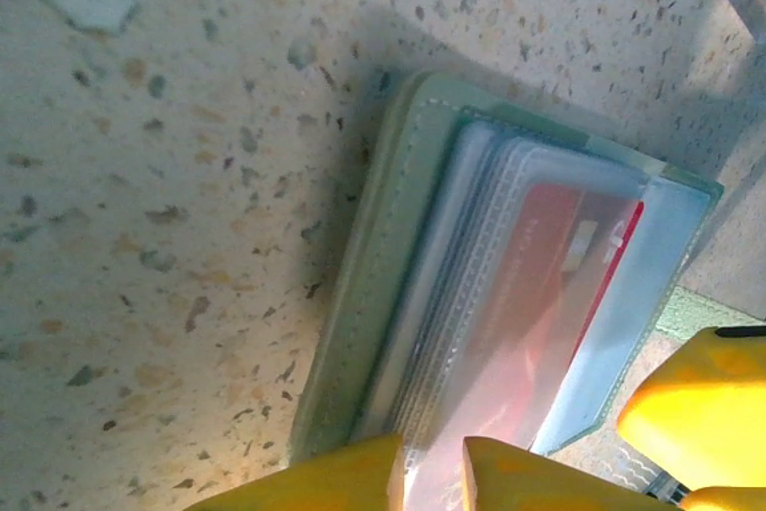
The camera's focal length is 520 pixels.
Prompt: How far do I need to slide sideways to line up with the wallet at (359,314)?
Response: Left 0.4 inches

